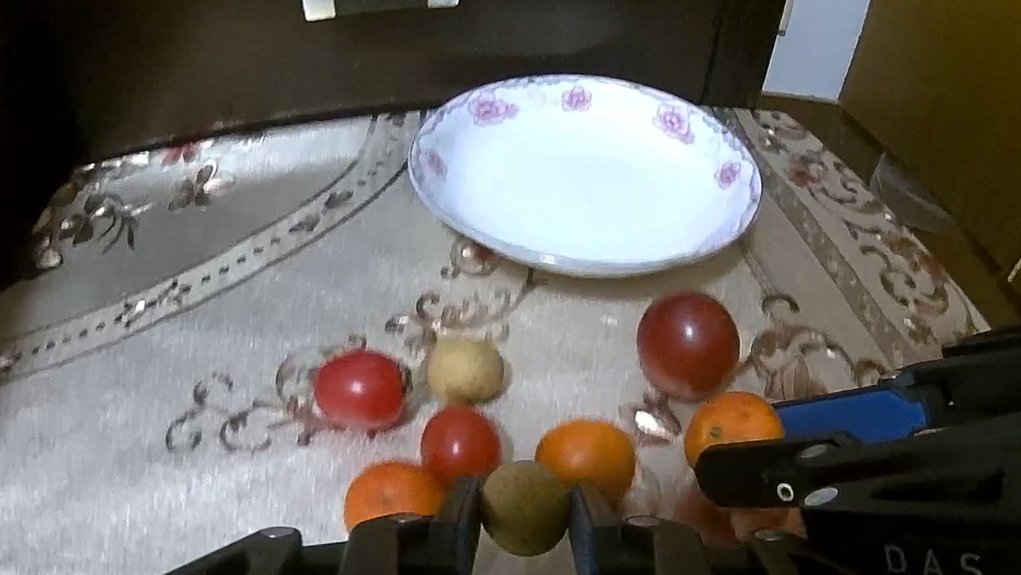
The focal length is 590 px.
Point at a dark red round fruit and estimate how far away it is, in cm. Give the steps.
Position in the image: (688, 338)
Endpoints: (638, 356), (739, 336)
Apparent span = √((739 - 638)² + (356 - 336)²) = 103 px
Physical span ≈ 3.9 cm
Distance = focal length × physical span / apparent span = 590 × 3.9 / 103 = 22.3 cm
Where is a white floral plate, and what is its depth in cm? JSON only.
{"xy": [566, 174], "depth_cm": 31.5}
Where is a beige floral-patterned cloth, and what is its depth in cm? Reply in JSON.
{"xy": [126, 420], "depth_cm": 20.5}
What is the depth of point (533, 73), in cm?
35.2
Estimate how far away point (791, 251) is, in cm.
29.3
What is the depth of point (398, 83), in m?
0.34
